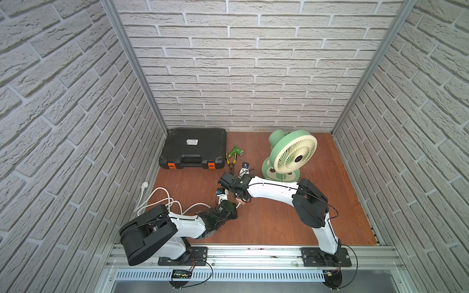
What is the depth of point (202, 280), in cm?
69.7
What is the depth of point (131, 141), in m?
0.88
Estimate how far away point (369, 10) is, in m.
0.73
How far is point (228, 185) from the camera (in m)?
0.71
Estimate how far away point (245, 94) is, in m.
1.04
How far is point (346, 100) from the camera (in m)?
1.07
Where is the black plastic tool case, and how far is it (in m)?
(186, 148), 1.058 m
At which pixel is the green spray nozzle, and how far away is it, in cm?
(236, 149), 109.4 cm
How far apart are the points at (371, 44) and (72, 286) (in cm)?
152.9
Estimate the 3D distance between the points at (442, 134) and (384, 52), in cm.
47.2
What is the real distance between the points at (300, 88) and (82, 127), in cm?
101.1
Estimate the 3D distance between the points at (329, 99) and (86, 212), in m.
1.29
